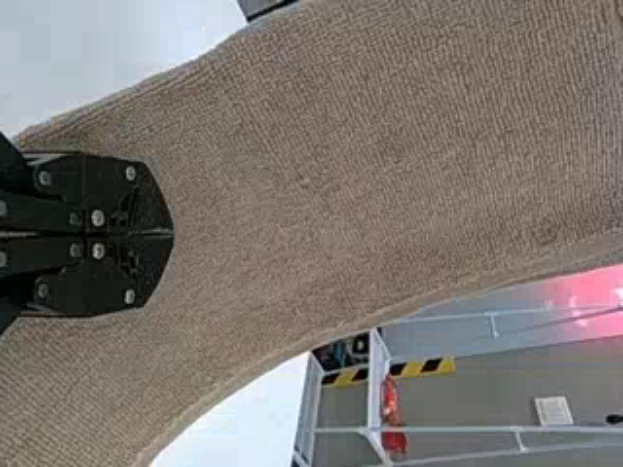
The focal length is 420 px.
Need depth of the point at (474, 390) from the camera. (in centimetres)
It's 197.9 cm away.

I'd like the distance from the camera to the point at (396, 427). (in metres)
1.772 m.

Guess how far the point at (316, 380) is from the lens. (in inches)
Approximately 89.3 in.

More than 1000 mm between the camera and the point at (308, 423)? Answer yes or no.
Yes.

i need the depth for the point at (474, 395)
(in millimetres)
That's 1958 mm.

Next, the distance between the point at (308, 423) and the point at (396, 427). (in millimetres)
Best guess: 485 mm.

